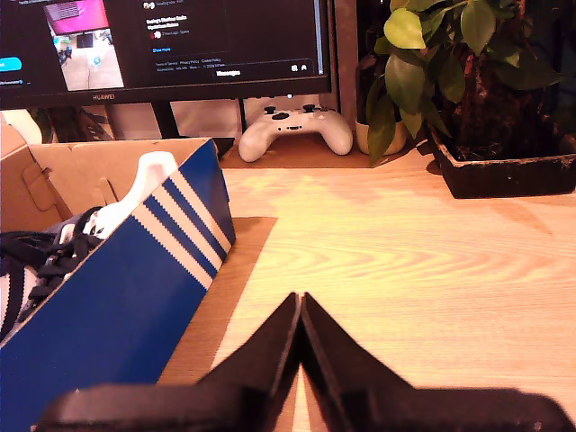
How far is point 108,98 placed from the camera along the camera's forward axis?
0.506 m

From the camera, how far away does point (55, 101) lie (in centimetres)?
52.9

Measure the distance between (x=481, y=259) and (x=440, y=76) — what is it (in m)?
0.192

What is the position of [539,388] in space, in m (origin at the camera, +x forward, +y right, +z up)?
(0.245, 0.147, -0.103)

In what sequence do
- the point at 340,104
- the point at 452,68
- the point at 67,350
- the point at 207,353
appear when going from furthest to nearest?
1. the point at 340,104
2. the point at 452,68
3. the point at 207,353
4. the point at 67,350

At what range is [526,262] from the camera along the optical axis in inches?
13.41

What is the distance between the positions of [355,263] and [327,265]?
0.026 m

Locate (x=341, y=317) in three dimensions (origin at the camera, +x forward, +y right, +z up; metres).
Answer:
(0.312, 0.037, -0.077)

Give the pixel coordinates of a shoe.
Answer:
(54,242)

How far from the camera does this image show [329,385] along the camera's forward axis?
8.1cm

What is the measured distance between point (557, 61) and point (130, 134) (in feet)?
1.909

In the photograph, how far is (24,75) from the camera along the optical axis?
20.50 inches

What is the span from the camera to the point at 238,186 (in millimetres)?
524

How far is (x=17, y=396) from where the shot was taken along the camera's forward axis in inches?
6.93

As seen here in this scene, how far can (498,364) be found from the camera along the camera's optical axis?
0.263 m

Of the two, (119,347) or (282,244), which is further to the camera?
(282,244)

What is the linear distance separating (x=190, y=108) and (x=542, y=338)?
20.94 inches

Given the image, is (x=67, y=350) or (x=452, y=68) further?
(x=452, y=68)
